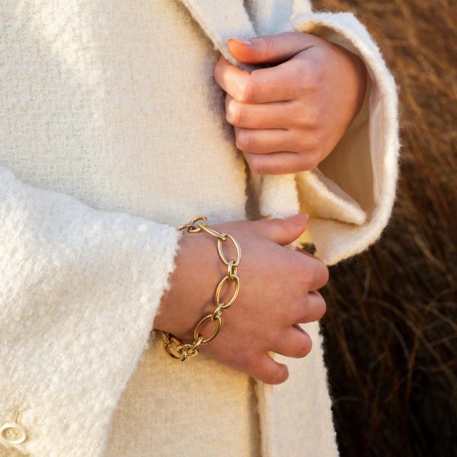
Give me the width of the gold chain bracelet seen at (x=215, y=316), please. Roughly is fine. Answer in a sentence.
From the image, the width of the gold chain bracelet seen at (x=215, y=316) is estimated at 1 centimeter.

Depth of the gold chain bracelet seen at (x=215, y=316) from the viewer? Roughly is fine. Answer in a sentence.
The gold chain bracelet seen at (x=215, y=316) appears at a camera distance of 58 centimeters.

